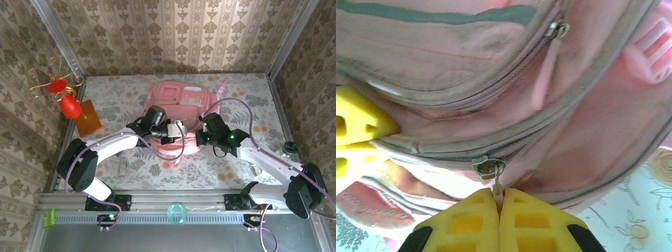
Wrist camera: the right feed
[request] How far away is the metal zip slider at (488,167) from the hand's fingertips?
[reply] 1.7 centimeters.
